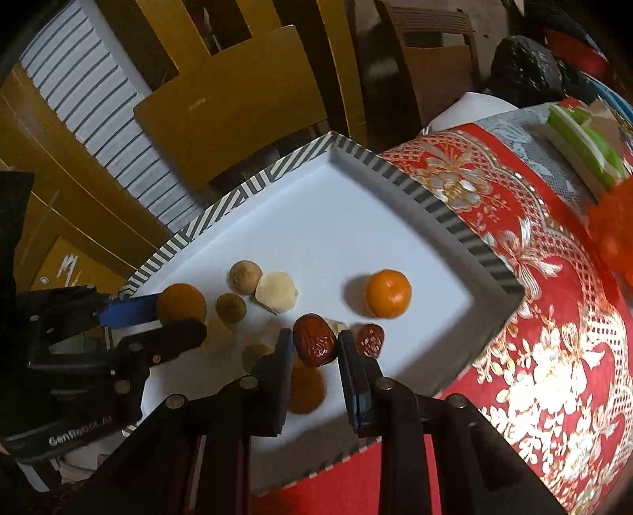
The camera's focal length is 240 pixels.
Q: quick q: the spot at (279, 105) farther from cam than the spot at (328, 195)? (yes/no)
A: yes
Q: How far is the spot at (310, 84) from where the picture was taken?
A: Depth: 43.6 cm.
Q: Tell me which of the spot at (426, 424) and the spot at (226, 203) sits nearer to the lens.
A: The spot at (426, 424) is closest.
Q: Quick one: depth of the spot at (303, 333)?
A: Close to 11.6 cm.
Q: In three-dimensional space, how far apart are the spot at (303, 333) and the spot at (226, 203)?
A: They're about 15.5 cm apart.
